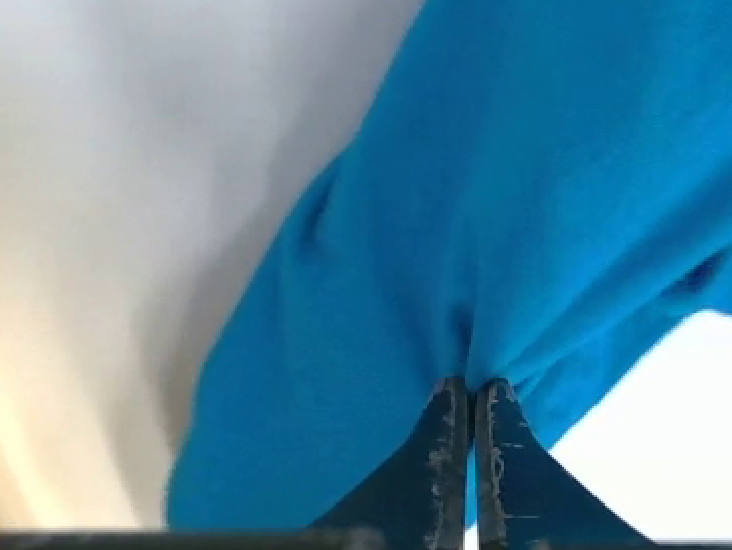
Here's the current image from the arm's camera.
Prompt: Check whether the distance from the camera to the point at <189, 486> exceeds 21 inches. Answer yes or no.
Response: no

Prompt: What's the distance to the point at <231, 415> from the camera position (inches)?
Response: 8.5 inches

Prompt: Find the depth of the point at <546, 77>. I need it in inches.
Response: 6.5 inches

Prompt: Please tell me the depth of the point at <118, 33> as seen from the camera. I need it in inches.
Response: 7.5 inches

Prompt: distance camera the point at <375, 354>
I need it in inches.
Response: 7.6 inches

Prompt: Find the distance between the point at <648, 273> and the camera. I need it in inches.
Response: 7.0 inches

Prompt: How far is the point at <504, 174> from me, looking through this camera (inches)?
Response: 6.6 inches

